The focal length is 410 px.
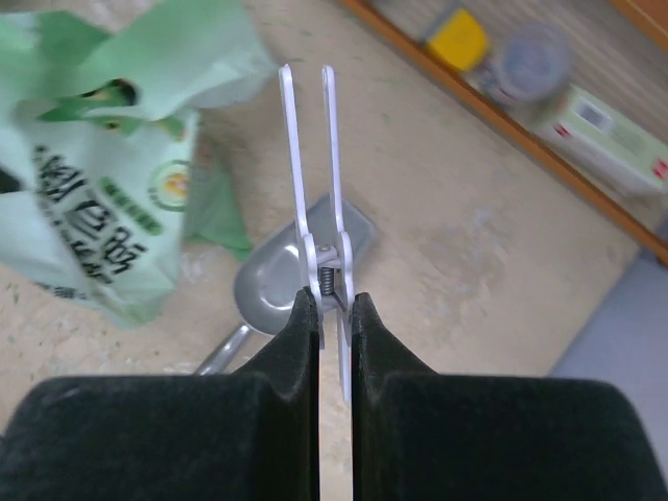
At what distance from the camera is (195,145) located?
306mm

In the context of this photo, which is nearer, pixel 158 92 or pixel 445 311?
pixel 158 92

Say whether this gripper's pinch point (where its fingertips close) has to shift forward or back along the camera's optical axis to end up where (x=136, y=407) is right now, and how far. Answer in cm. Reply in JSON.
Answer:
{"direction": "back", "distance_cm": 11.7}

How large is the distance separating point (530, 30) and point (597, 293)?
0.852 feet

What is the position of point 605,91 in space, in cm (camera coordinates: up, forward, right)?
(16.0, 39.4, 25.8)

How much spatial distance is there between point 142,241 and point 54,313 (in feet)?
0.666

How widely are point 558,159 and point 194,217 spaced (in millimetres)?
334

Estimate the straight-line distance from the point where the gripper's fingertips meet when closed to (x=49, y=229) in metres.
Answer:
0.159

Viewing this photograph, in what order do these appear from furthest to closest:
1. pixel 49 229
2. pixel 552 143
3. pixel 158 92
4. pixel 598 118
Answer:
pixel 552 143
pixel 598 118
pixel 158 92
pixel 49 229

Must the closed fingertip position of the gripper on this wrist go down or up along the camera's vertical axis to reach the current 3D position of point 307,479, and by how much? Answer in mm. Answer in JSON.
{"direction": "down", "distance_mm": 21}

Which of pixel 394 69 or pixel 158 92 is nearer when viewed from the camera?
pixel 158 92

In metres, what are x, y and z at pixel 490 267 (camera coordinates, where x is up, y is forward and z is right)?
(-0.012, 0.405, 0.147)

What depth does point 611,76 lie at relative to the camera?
15.49 inches

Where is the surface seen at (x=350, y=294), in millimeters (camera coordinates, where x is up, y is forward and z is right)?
(-13, 134, 3)

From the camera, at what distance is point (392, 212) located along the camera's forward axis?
396 mm

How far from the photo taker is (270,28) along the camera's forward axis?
37.7cm

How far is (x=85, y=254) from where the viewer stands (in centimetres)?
24.0

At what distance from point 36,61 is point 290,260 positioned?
0.232 metres

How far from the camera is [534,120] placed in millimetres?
384

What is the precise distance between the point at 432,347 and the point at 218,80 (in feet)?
1.005

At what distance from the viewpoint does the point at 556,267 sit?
0.408 metres

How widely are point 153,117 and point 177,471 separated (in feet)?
0.990

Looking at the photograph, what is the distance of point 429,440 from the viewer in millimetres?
31

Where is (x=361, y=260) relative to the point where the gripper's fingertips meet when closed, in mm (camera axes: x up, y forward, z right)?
(12, 248, 21)

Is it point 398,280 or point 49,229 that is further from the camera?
point 398,280

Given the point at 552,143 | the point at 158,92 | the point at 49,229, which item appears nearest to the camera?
the point at 49,229

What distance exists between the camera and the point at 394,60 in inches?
15.15
